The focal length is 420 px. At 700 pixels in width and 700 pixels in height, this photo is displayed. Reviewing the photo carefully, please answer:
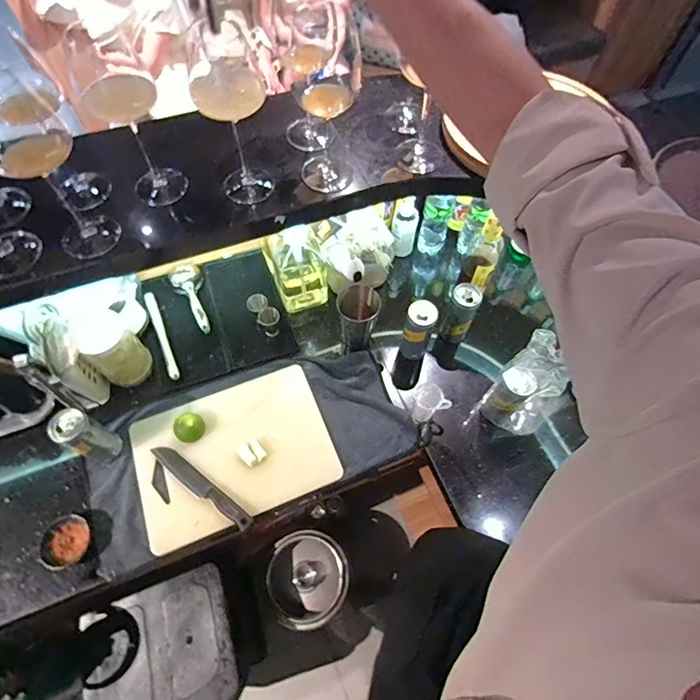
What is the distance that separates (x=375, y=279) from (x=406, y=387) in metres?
0.24

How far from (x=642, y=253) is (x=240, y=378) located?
728mm

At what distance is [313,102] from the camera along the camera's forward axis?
0.55 m

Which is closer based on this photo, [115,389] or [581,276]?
[581,276]

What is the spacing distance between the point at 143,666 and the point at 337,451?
2.080 feet

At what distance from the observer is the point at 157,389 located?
82.9 cm

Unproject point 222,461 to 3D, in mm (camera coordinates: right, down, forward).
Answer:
(-230, 200, 757)

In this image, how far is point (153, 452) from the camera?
0.76 metres

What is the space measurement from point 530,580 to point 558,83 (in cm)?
81.8

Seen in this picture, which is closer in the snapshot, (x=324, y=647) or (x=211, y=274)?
(x=211, y=274)

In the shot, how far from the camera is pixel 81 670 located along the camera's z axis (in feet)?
2.95

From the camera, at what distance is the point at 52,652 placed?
87.9cm

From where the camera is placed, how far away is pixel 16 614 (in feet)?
2.13

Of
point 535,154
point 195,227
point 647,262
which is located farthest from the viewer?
point 195,227

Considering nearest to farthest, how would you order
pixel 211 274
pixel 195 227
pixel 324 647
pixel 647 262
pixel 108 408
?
pixel 647 262
pixel 195 227
pixel 108 408
pixel 211 274
pixel 324 647

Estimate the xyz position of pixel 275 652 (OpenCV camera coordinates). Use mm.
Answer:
(-217, 886, 1234)

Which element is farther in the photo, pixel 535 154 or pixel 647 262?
pixel 535 154

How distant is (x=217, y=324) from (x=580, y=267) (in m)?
0.76

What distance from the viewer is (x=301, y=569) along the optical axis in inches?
44.37

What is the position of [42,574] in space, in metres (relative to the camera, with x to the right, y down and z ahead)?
(-0.498, 0.363, 0.684)

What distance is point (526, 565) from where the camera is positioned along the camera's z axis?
0.36m

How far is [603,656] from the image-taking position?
0.23 metres

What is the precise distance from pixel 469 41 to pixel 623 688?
409 mm
